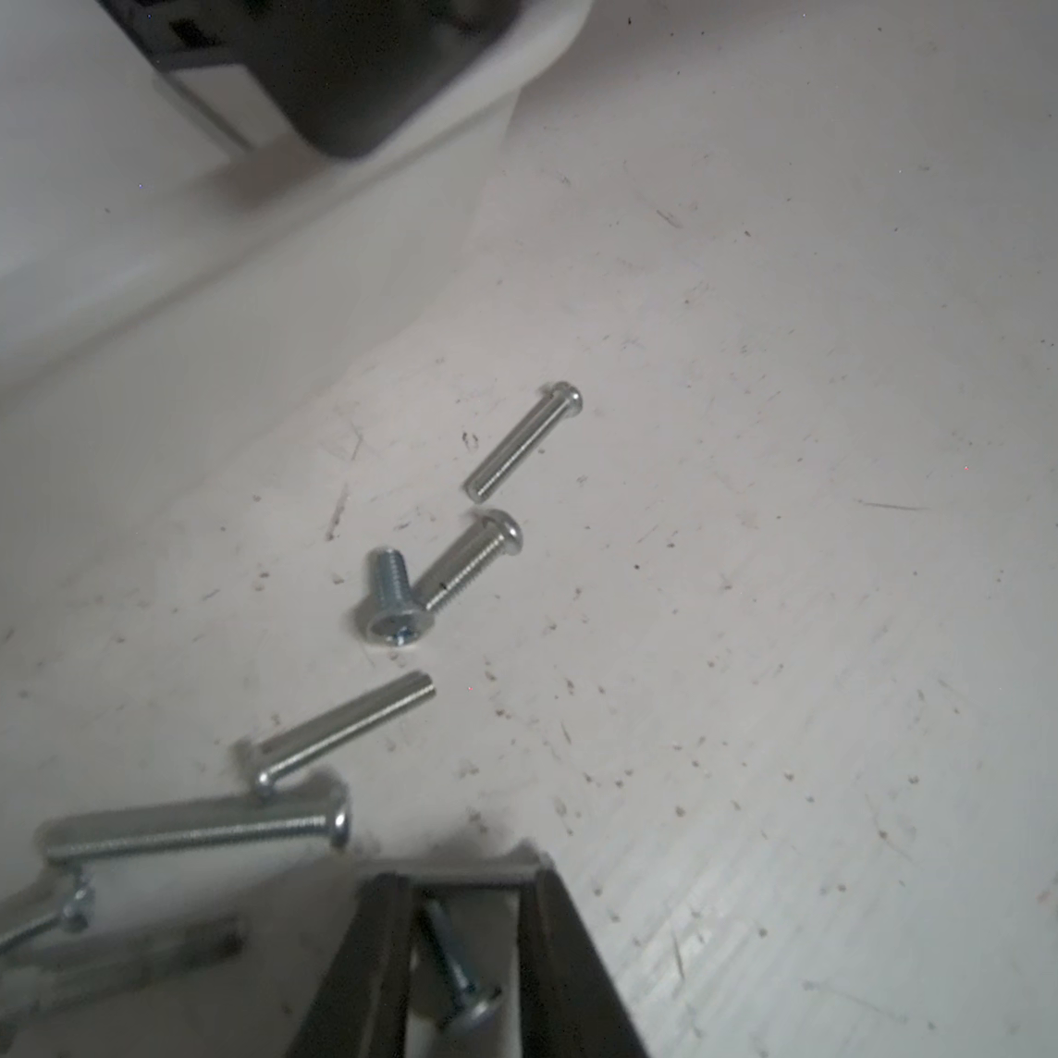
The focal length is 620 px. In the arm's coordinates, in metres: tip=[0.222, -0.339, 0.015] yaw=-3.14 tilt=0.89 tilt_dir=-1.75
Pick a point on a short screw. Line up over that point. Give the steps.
Short screw: at (462, 969)
Where the gripper would land: (461, 891)
Offset right in the image ≈ 0.000 m
Offset up in the image ≈ -0.011 m
Image right, in the arm's axes = (cos(yaw), sin(yaw)) = (cos(-3.14), sin(-3.14)) = (-1.000, -0.002)
Image up, in the arm's axes = (-sin(yaw), cos(yaw)) = (0.002, -1.000)
Move = offset right × image right + offset up × image up = 0.000 × (-1.000, -0.002) + (-0.011) × (0.002, -1.000) = (0.000, 0.011) m
Goal = tip + move = (0.222, -0.339) + (0.000, 0.011) = (0.222, -0.328) m
Length of the move = √(0.000² + 0.011²) = 0.011 m
Lined up already (within 0.02 m)? 0.011 < 0.02, so yes
